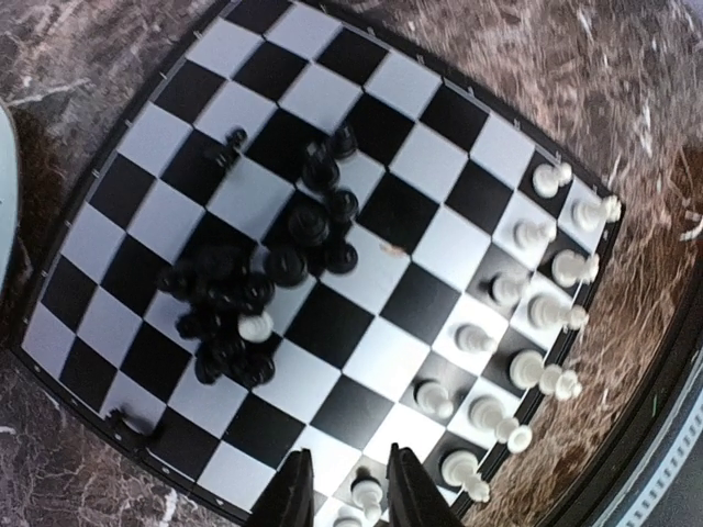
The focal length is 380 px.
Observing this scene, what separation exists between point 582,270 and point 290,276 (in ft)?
0.46

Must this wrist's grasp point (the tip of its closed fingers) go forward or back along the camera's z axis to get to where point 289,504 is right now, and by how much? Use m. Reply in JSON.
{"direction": "back", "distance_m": 0.029}

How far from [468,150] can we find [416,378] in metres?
0.12

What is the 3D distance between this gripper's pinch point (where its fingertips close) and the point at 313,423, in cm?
8.4

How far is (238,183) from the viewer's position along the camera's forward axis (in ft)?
0.57

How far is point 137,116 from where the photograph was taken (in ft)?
0.56

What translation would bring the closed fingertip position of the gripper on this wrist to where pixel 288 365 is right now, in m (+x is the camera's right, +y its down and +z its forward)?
(-0.028, -0.007, 0.079)

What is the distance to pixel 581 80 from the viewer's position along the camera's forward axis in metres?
0.21

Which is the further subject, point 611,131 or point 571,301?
point 611,131

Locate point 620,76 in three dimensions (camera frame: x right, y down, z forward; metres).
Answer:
(0.218, -0.148, 0.214)

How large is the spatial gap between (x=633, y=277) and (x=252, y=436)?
10.19 inches

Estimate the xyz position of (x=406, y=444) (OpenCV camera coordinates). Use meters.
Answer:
(0.033, 0.090, 0.174)

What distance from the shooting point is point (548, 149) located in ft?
0.61

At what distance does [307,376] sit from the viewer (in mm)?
172

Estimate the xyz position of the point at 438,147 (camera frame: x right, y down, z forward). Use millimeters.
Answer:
(49, -60, 181)

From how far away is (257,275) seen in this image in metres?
0.17

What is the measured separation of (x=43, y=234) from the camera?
0.589 feet

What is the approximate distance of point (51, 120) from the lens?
181 mm

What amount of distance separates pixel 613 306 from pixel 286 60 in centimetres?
25.0

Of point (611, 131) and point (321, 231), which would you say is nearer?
point (321, 231)

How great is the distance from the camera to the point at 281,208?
174mm

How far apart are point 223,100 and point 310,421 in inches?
6.51

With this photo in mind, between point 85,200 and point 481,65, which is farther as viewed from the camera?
point 481,65

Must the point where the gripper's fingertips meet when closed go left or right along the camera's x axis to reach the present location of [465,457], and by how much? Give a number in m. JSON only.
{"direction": "right", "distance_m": 0.061}

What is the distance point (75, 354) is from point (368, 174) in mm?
181
